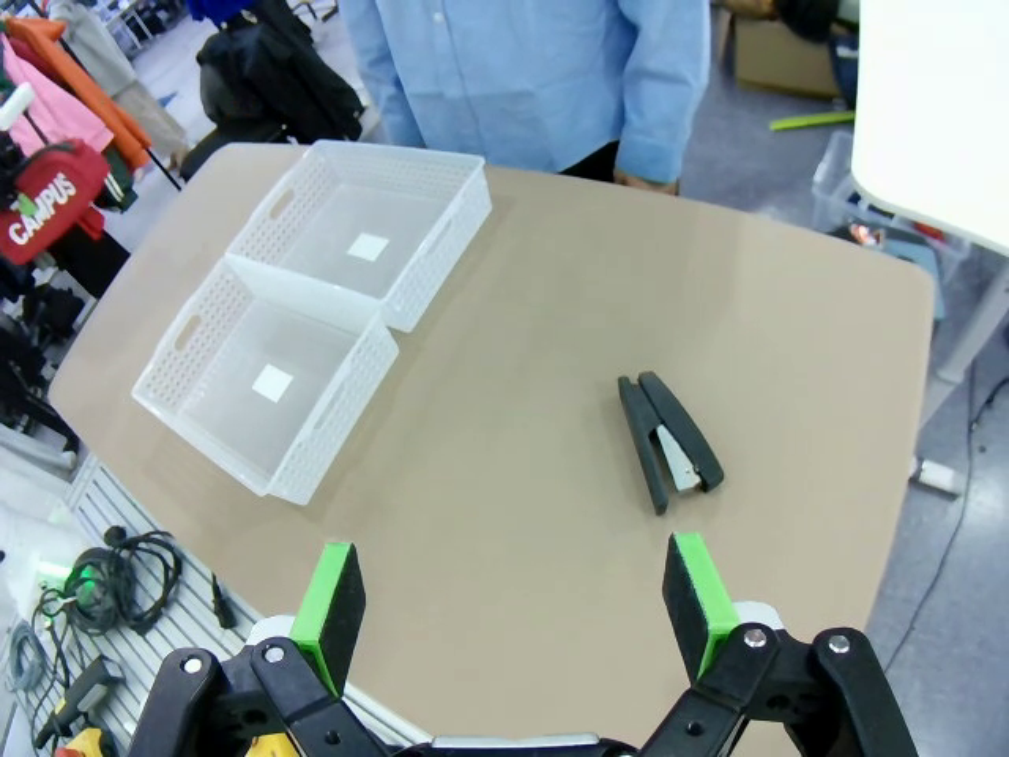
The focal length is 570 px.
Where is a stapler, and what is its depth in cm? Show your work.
Pixel: (656, 417)
Edges: (636, 447), (696, 427)
Apparent size = √((696 − 636)² + (447 − 427)²) = 63 px
Physical size ≈ 5.3 cm
Distance from the camera = focal length × physical size ÷ apparent size = 570 × 5.3 ÷ 63 = 48.0 cm
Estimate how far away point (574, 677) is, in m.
0.411
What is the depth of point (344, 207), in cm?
74.5
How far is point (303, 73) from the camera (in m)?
1.942
